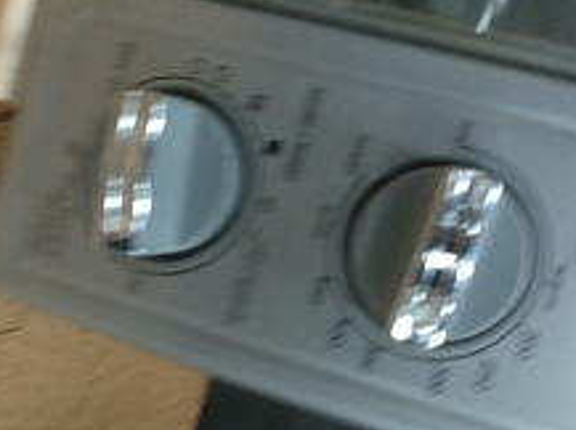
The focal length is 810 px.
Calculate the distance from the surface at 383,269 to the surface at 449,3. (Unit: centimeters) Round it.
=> The distance is about 6 cm.
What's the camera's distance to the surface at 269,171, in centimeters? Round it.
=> Estimated at 17 cm.
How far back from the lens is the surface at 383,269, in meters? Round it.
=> Estimated at 0.16 m.
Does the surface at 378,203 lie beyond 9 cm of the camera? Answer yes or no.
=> Yes.
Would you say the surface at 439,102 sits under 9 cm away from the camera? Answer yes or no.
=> No.
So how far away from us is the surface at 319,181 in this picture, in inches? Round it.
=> 7 in or so.
